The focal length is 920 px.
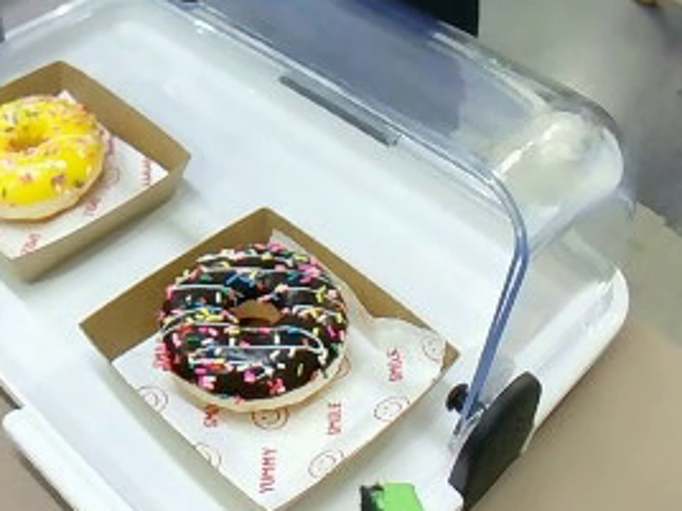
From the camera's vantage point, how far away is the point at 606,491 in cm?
44.1

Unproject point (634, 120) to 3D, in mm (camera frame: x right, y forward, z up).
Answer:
(726, 2161, 318)

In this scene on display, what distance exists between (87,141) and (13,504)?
22.4 centimetres

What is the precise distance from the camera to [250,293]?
453 mm

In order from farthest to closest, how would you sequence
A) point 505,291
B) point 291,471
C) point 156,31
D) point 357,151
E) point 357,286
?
point 156,31
point 357,151
point 357,286
point 291,471
point 505,291

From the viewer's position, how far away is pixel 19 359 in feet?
1.502

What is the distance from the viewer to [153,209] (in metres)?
0.539

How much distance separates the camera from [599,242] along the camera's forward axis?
0.381 m

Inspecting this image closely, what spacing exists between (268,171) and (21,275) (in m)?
0.169

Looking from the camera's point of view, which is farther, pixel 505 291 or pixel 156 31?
pixel 156 31

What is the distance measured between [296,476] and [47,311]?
6.68 inches

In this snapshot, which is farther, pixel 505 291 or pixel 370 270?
pixel 370 270

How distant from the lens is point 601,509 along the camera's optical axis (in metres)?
0.435

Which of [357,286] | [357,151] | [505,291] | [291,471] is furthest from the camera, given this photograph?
[357,151]

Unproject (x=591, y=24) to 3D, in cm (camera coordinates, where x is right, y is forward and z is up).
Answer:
(71.4, 245.2, 62.9)

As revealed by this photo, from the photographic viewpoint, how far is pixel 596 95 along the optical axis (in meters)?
2.228

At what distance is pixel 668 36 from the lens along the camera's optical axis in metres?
2.441

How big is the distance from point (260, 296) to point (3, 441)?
14.8 centimetres

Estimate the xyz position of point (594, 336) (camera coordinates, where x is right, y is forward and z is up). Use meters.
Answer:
(0.134, 0.473, -0.043)

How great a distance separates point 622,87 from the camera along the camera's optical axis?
2.263 metres

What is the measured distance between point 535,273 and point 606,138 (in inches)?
2.75

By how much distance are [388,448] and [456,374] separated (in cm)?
5.4
